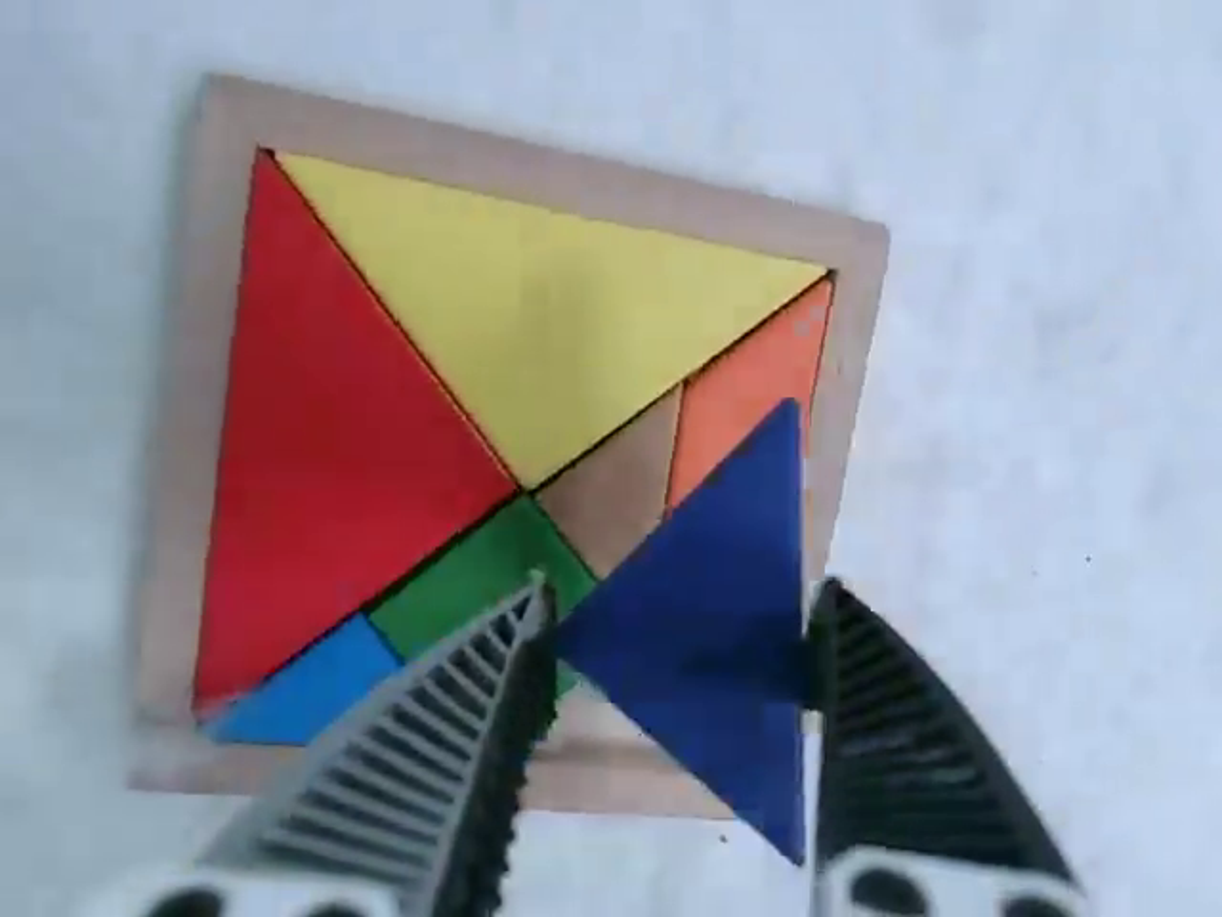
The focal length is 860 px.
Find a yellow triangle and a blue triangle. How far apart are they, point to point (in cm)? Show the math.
Yellow triangle: pixel (558, 319), depth ≈ 15.3 cm
Blue triangle: pixel (690, 635), depth ≈ 11.8 cm
Gap in the image plane ≈ 5.3 cm
Depth gap = 15.3 − 11.8 = 3.5 cm
Straight-line distance = √(gap in the image plane² + depth gap²) = √(5.3² + 3.5²) = 6.4 cm
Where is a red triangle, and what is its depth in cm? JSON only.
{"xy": [354, 469], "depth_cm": 14.9}
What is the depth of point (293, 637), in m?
0.15
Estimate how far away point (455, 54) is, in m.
0.15
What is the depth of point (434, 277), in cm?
14.8
